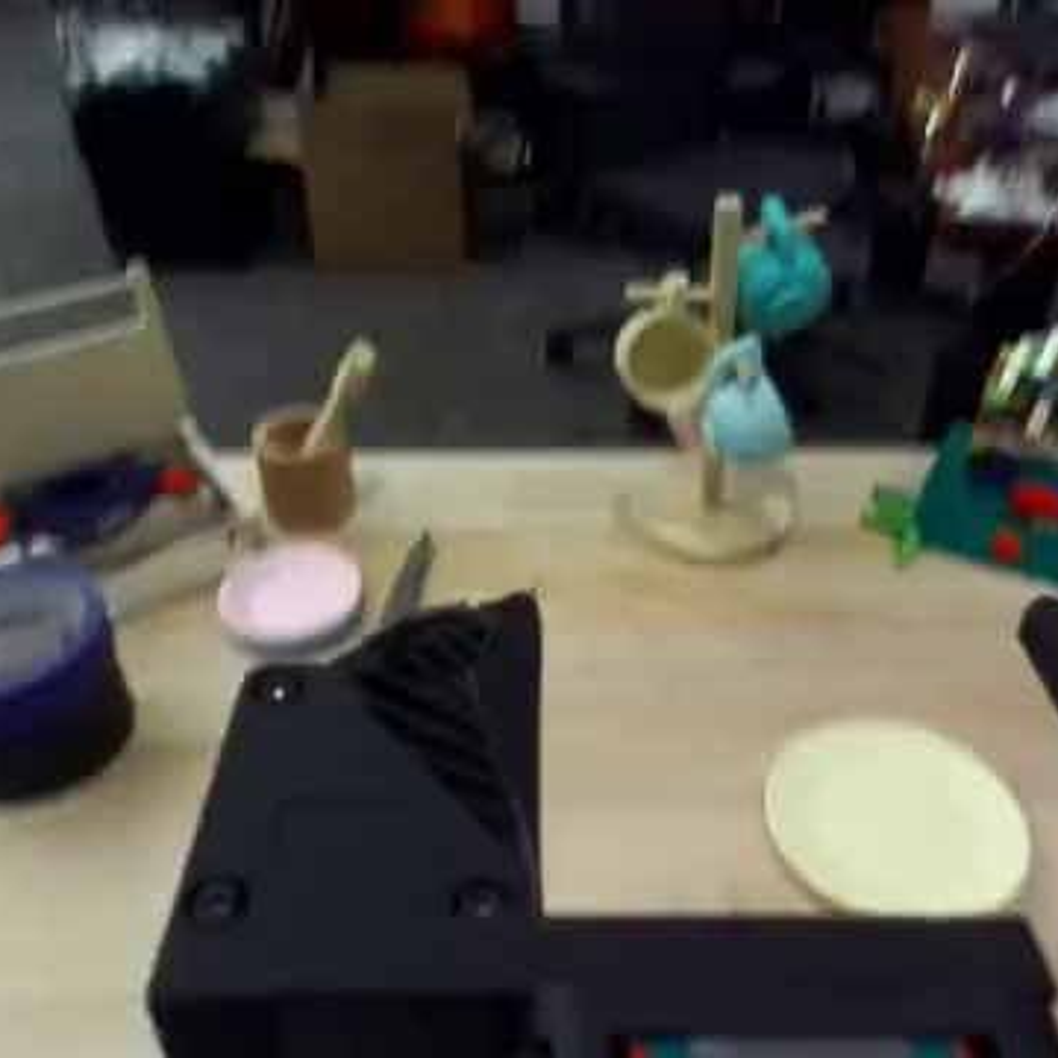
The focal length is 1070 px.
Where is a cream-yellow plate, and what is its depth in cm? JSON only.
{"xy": [897, 818], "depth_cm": 49.4}
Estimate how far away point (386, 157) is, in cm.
306.4
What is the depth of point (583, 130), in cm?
222.9
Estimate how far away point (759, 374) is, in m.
0.587
